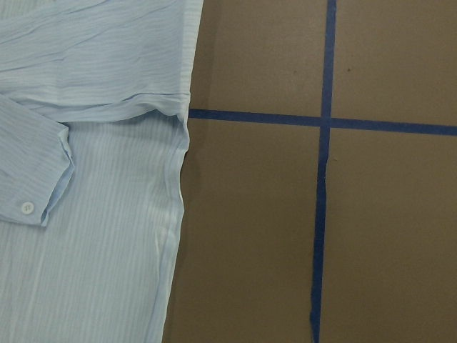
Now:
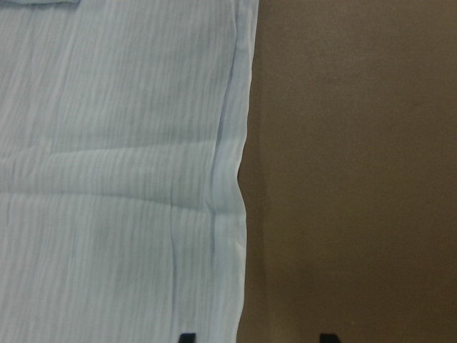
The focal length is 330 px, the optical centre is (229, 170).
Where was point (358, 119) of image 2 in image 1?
out of view
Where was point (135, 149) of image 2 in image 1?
out of view
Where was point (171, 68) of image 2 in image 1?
[113, 297]
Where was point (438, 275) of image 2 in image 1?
out of view
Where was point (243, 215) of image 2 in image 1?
out of view
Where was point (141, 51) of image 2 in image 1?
[92, 278]
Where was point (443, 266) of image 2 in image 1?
out of view
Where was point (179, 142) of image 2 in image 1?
out of view
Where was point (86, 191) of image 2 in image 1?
out of view
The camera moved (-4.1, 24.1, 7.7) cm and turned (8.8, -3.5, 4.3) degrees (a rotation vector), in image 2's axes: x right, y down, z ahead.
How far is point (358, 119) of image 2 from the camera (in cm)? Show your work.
Same point in image 1: out of view, so can't triangulate
Depth by eye ≈ 19.3 cm
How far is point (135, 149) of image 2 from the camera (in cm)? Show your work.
Same point in image 1: out of view, so can't triangulate
Depth by eye ≈ 20.6 cm
